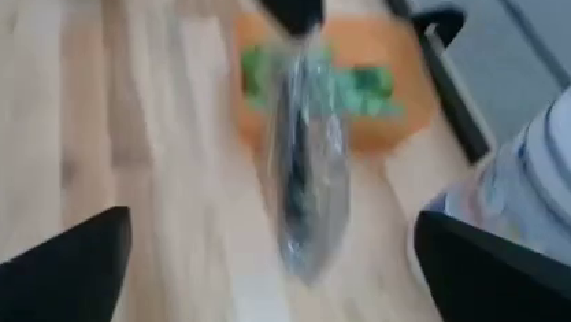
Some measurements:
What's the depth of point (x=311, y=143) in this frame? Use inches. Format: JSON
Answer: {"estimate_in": 5.4}
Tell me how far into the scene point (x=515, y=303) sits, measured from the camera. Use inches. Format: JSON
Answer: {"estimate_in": 3.1}
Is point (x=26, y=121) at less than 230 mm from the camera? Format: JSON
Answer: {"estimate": false}
